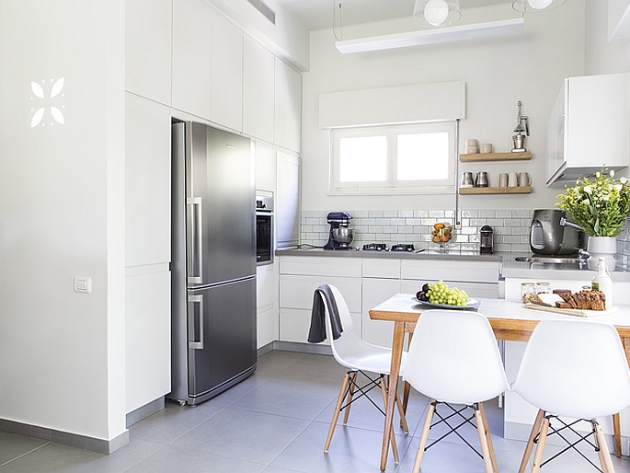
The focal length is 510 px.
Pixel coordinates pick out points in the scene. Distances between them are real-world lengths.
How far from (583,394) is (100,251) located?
2.41 metres

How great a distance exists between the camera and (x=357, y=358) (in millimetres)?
2885

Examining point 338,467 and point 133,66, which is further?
point 133,66

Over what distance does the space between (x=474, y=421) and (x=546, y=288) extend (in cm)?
95

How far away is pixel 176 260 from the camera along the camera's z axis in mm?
3428

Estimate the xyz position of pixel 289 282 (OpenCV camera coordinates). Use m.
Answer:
(-0.25, 0.44, 4.91)

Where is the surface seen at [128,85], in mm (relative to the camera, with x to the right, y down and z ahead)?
(-1118, -906, 3040)

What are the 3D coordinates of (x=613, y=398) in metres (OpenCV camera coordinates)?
(1.19, 0.65, 2.02)

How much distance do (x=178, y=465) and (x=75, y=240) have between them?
1.32m

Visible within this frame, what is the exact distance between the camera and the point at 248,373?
402 centimetres

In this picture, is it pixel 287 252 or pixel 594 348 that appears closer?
pixel 594 348

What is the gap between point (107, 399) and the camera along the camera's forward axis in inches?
107

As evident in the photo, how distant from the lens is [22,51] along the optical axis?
2938 millimetres

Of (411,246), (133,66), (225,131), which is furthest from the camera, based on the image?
(411,246)

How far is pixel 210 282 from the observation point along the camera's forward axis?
11.4ft

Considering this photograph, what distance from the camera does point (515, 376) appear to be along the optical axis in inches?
114

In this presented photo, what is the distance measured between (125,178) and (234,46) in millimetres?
1859

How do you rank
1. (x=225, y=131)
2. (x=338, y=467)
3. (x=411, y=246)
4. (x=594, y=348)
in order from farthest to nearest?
1. (x=411, y=246)
2. (x=225, y=131)
3. (x=338, y=467)
4. (x=594, y=348)

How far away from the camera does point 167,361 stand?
11.0 ft

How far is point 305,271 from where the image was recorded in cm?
485

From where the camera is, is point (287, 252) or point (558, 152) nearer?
point (558, 152)

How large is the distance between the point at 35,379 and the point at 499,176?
13.4 feet

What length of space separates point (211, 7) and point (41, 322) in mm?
2587
